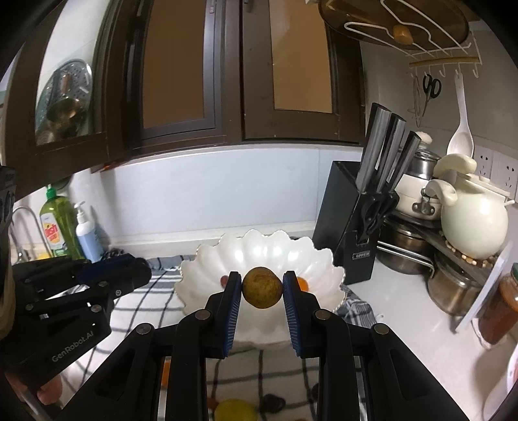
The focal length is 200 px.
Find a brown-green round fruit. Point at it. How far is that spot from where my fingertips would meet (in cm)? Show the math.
Where the fingertips would meet: pixel (263, 278), depth: about 12.9 cm
Brown-green round fruit: pixel (261, 285), depth: about 11.3 cm
Ahead = object depth - fingertip depth = 11.3 - 12.9 = -1.6 cm
Right of the fingertips: about -0.1 cm
Down from the fingertips: about 0.0 cm
Straight-line distance = sqrt(ahead^2 + right^2 + down^2) = sqrt((-1.6)^2 + (-0.1)^2 + 0.0^2) = 1.6 cm
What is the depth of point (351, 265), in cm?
34.9
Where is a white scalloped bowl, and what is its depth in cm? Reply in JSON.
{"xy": [263, 329], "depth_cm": 27.6}
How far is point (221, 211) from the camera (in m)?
0.468
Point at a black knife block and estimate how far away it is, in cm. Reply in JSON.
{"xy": [340, 222], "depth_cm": 33.6}
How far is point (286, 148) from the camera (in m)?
0.429
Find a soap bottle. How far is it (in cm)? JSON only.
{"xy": [94, 253], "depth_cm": 38.6}
